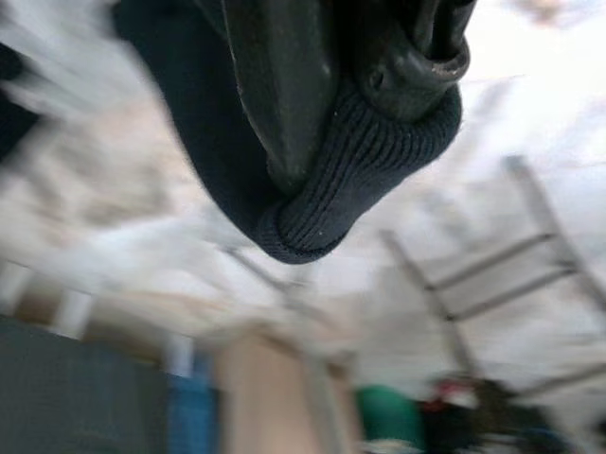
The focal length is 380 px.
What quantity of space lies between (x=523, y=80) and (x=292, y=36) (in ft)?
3.15

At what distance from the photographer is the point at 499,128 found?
909 mm

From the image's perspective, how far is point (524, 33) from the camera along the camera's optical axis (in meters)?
0.78

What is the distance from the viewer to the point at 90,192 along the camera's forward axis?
35.38 inches

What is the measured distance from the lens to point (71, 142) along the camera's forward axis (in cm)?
82.5

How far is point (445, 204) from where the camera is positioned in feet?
3.40

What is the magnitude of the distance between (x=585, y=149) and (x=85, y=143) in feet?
4.03

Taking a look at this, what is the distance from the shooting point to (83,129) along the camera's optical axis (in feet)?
2.66

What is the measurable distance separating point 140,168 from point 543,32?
0.93 m

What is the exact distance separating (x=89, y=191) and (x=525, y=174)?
109.8 cm

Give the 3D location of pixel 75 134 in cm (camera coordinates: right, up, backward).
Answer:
(-49.3, 21.1, -81.6)

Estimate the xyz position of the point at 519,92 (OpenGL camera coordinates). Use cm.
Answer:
(49.8, 32.0, -86.1)

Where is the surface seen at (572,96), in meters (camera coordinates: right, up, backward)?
(0.635, 0.319, -0.881)

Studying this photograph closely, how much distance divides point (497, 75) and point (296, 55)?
0.91m

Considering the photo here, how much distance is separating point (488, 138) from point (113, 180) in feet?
2.98

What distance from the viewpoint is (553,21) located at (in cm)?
77.8

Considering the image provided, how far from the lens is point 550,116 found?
90.7cm

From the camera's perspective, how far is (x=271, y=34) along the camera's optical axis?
8.4 centimetres
